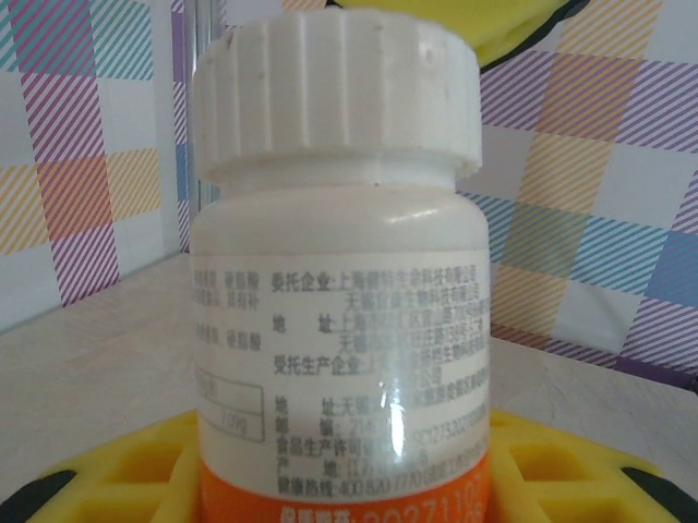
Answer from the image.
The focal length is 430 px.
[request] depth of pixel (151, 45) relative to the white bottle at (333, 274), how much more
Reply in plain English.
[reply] From the camera, pixel (151, 45) is more distant than the white bottle at (333, 274) by 0.509 m.
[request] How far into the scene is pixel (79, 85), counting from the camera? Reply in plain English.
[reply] Measured from the camera, pixel (79, 85) is 0.474 m away.
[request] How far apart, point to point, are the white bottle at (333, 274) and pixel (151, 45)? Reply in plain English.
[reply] Measured in 3D, the distance from the white bottle at (333, 274) to pixel (151, 45) is 0.636 m.
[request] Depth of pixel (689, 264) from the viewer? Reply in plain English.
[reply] Along the camera's viewing axis, pixel (689, 264) is 0.504 m out.
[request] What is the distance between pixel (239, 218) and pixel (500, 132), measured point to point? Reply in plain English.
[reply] As the crow flies, pixel (239, 218) to pixel (500, 132) is 0.546 m.
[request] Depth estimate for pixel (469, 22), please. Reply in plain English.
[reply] Seen from the camera, pixel (469, 22) lies at a depth of 0.097 m.
